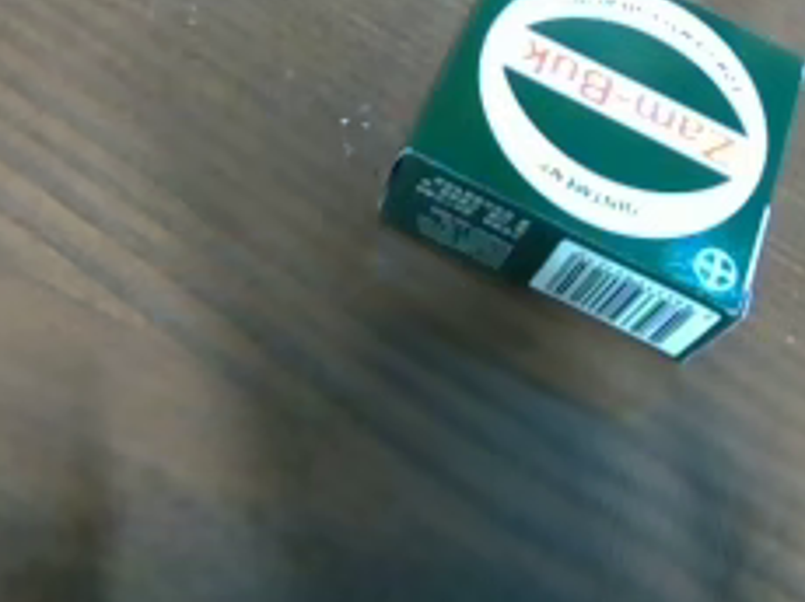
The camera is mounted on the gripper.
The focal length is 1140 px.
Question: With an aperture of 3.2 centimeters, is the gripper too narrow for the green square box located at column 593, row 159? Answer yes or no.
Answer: Yes

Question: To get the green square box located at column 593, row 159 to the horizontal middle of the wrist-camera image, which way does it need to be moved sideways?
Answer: Left

